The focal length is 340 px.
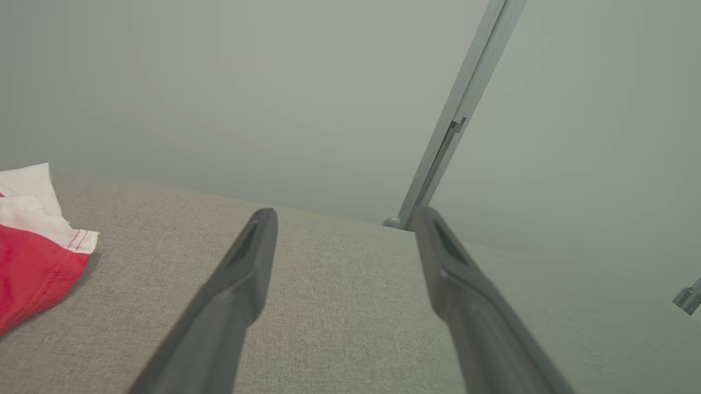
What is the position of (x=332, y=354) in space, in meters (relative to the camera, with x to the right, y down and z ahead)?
(-0.014, 0.122, 0.265)

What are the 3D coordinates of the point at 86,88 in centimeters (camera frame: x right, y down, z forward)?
(-46.6, -19.3, 59.7)

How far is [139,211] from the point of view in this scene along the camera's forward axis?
35.9cm

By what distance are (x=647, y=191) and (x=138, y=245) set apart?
110.6 cm

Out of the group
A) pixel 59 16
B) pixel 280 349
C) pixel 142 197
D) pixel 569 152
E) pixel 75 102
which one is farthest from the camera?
pixel 569 152

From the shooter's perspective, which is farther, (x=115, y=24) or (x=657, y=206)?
(x=657, y=206)

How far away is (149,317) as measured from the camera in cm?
24.8

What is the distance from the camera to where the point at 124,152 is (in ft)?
2.160

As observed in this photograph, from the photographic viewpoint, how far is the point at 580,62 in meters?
0.693

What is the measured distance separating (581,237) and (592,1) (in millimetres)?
581

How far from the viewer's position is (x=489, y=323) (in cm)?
6.6

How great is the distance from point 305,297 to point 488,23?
61.1 centimetres

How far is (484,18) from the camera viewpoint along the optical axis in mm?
632

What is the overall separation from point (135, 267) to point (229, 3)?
1.567 feet

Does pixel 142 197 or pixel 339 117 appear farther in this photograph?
pixel 339 117

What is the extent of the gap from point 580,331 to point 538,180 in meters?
0.494

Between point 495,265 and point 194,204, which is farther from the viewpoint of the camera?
point 495,265

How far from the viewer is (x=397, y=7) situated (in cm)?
60.3

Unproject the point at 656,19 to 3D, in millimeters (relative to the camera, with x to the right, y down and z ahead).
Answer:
(623, -363, 660)

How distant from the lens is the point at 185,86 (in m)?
0.620

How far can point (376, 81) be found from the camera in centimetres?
66.0

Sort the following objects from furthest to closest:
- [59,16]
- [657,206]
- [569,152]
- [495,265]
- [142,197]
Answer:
[657,206]
[569,152]
[59,16]
[495,265]
[142,197]

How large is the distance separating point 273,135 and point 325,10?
24.8 centimetres
